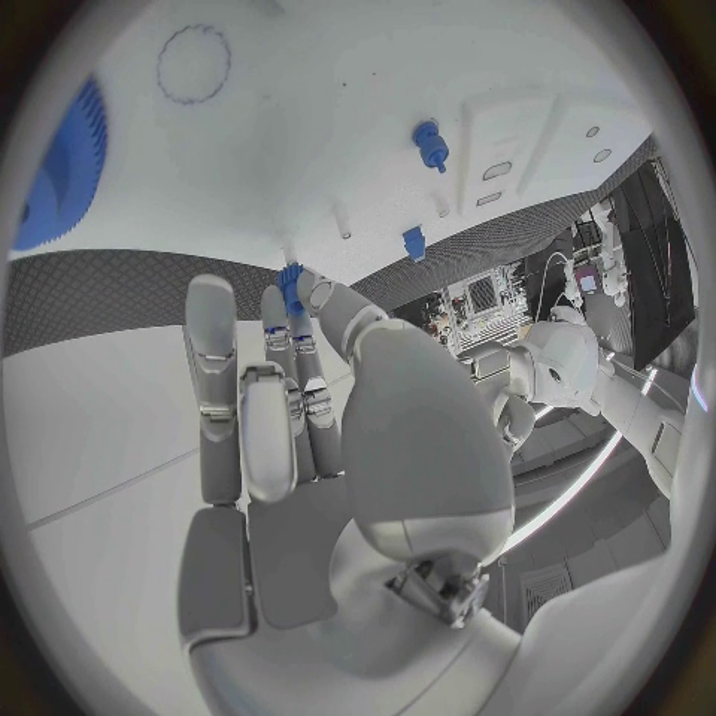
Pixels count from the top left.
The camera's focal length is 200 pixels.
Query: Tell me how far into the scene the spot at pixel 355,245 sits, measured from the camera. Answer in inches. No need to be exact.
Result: roughly 7 inches
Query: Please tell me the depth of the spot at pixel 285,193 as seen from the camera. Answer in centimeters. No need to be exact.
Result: roughly 9 centimeters
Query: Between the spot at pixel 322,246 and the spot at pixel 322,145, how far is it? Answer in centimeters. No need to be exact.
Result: roughly 9 centimeters
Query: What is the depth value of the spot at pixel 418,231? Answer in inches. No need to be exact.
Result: roughly 7 inches
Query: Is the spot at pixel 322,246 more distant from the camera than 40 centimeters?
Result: no
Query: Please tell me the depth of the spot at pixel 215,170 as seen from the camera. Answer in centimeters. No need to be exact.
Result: roughly 6 centimeters
